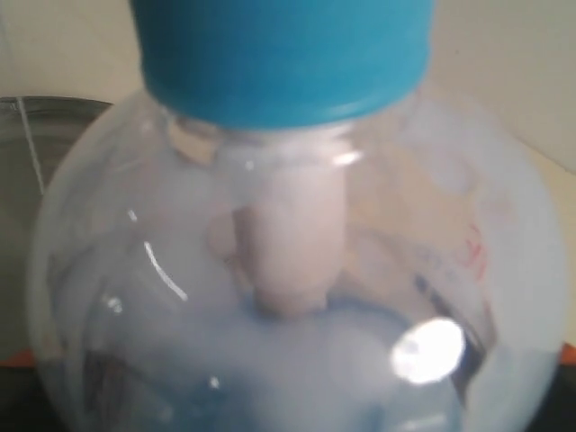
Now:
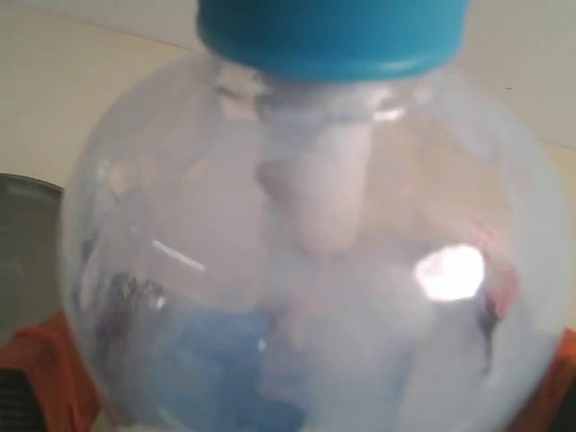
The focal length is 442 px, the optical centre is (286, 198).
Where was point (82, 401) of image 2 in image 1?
on the gripper
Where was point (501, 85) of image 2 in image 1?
out of view
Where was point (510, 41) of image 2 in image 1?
out of view
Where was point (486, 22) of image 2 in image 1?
out of view
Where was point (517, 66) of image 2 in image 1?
out of view
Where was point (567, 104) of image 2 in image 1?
out of view
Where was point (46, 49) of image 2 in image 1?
out of view
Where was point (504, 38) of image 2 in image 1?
out of view
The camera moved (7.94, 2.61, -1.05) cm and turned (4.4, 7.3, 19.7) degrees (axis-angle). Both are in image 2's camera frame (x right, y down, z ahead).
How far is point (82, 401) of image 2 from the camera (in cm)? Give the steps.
Match in image 1: it moves with the camera, so can't triangulate
Estimated depth ≈ 7.1 cm
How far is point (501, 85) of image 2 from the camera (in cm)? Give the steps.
Match in image 1: out of view, so can't triangulate
Estimated depth ≈ 42.2 cm
